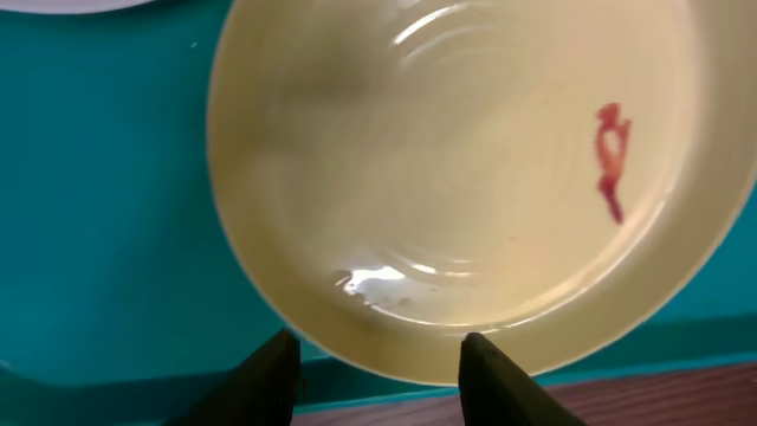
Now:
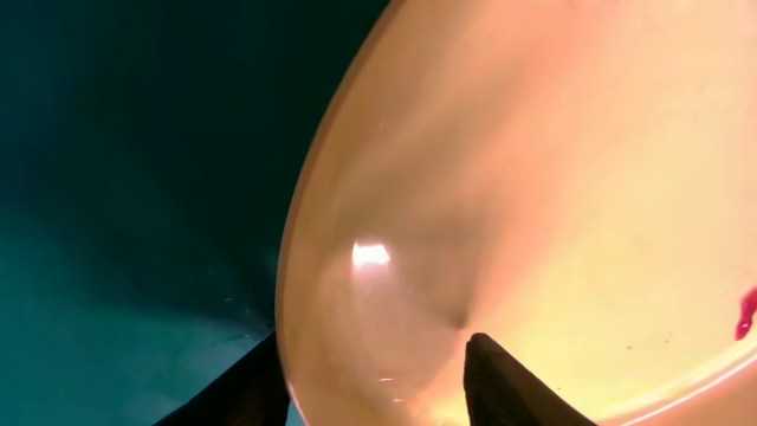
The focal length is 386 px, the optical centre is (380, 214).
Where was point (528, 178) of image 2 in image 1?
[461, 113]
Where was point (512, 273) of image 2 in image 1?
[468, 181]
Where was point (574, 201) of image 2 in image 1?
[499, 127]
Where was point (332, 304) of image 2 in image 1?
[349, 204]
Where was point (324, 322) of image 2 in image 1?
[345, 216]
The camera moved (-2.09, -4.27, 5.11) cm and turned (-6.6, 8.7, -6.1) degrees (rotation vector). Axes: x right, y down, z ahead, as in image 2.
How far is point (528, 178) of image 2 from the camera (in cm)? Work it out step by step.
Same point in image 1: (461, 113)
Lens distortion: small
Without the rotation = (461, 113) rotated by (6.6, -8.7, 6.1) degrees = (416, 73)
Shift in x = 416 - 528 = -112 px
Pixels from centre = 416 - 380 = 36 px
Depth = (focal length * move right - pixels from centre * move ahead) / shift = (386 * (-2.09) - 36 * 5.11) / (-112) = (-806.74 - 183.96) / (-112) = -990.7 / (-112) = 8.8 cm
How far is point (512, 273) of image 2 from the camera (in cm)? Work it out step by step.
Same point in image 1: (468, 181)
Lens distortion: small
Without the rotation = (468, 181) rotated by (6.6, -8.7, 6.1) degrees = (414, 143)
Shift in y = 143 - 273 = -130 px
Pixels from centre = 143 - 214 = -71 px
Depth = (focal length * move down - pixels from centre * move ahead) / shift = (386 * (-4.27) - (-71) * 5.11) / (-130) = (-1648.22 - (-362.81)) / (-130) = -1285.41 / (-130) = 9.9 cm
